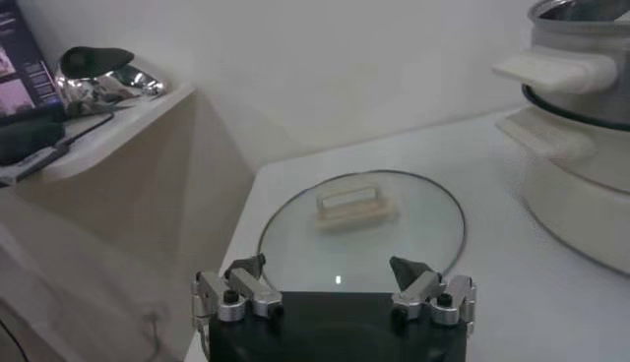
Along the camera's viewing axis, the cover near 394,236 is 421mm out.
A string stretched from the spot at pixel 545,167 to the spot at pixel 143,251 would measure 901mm.
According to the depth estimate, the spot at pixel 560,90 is 240mm from the camera.
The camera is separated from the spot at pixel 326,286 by 383mm.
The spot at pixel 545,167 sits 335mm from the camera.
